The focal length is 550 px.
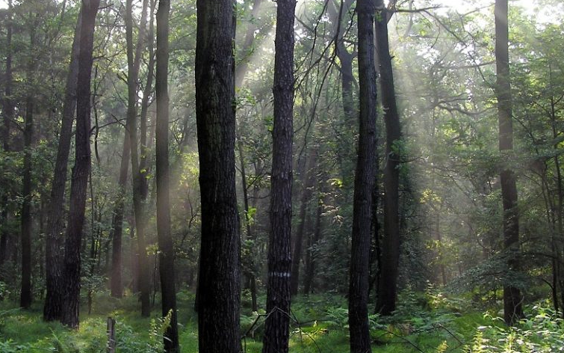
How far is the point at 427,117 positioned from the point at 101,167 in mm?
17670

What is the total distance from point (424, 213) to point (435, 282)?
905 cm

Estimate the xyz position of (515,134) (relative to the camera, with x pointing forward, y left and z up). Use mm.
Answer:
(11972, -5015, 900)

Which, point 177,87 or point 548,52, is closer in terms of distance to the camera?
point 548,52

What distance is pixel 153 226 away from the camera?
80.2ft

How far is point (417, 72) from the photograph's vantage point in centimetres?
2340

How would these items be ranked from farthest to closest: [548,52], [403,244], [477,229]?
[403,244], [477,229], [548,52]

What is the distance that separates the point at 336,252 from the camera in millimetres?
19946

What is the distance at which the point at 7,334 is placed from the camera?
12.1 metres

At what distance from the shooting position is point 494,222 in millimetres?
12707

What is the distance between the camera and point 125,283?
34.6m

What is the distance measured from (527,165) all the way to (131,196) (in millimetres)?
19264

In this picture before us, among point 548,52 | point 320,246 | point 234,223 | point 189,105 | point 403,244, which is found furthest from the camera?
point 189,105

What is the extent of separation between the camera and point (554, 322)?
20.1ft

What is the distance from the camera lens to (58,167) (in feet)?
47.7

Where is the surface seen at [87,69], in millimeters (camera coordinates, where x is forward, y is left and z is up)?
(12463, 4502, 2459)

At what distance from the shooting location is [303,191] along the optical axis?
25.3 meters

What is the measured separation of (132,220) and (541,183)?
2267 centimetres

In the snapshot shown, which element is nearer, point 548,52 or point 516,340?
point 516,340

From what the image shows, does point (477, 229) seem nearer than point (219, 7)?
No

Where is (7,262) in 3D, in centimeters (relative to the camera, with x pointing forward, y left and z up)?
(2403, 1212, -378)

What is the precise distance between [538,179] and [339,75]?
13.0 meters

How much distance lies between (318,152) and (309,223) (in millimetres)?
8812
